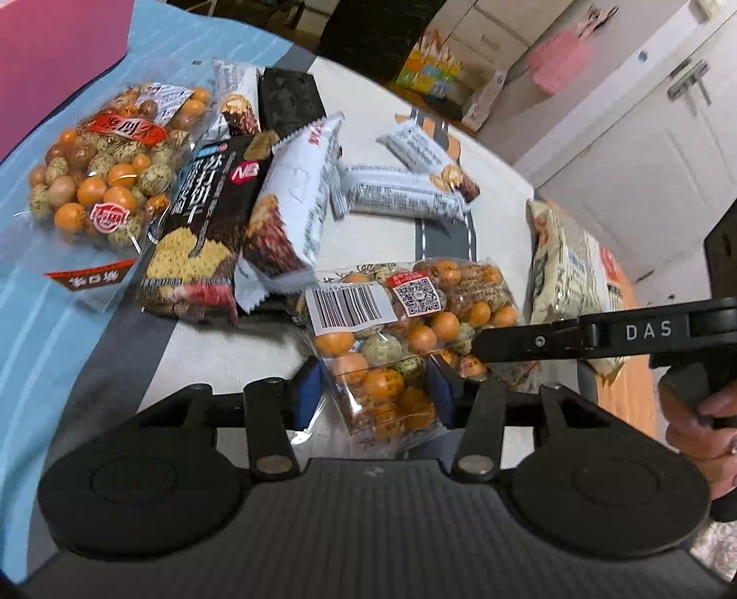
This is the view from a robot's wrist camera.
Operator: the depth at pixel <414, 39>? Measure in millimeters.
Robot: approx. 1115 millimeters
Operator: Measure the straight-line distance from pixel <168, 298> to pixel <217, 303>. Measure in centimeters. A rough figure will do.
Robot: approx. 2 centimeters
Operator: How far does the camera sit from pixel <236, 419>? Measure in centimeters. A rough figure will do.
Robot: approx. 8 centimeters
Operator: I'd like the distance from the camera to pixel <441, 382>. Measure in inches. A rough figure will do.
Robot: approx. 5 inches
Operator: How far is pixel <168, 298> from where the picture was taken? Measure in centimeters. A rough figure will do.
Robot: approx. 13 centimeters
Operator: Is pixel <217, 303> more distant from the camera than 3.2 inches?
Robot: yes
